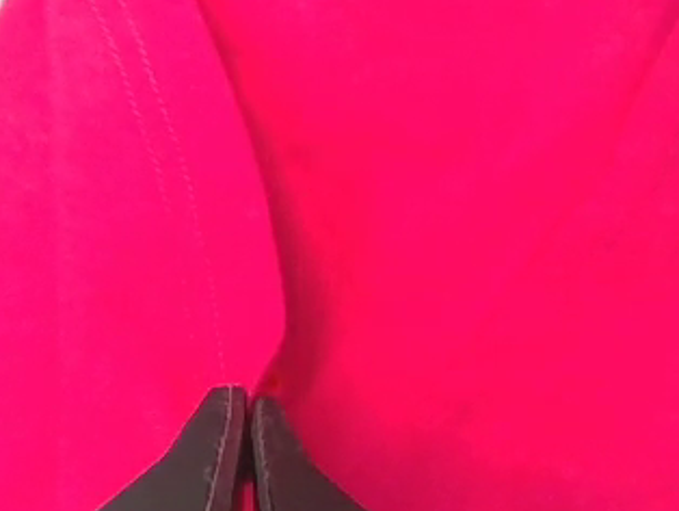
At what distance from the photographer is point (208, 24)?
178 mm

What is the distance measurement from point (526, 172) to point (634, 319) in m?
0.035

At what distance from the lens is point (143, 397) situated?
177mm

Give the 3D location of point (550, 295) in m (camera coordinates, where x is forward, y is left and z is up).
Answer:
(0.169, -0.040, -0.008)

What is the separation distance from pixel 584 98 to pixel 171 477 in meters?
0.112

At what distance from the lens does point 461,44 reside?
173 mm

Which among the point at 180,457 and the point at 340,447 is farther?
the point at 340,447

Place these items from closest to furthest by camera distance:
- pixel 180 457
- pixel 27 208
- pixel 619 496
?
pixel 180 457, pixel 619 496, pixel 27 208

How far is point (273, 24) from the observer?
176mm

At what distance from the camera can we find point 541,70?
0.170 m

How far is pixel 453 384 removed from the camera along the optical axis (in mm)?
171

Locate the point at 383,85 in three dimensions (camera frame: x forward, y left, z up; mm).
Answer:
(174, -8, 34)

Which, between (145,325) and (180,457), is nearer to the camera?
(180,457)

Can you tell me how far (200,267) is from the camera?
17.5cm

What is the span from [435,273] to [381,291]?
0.011 metres

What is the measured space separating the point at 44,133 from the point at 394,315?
0.092 metres

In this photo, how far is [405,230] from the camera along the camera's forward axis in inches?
6.80

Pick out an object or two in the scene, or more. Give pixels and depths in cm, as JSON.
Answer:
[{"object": "red cloth", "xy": [507, 105], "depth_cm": 17.1}]
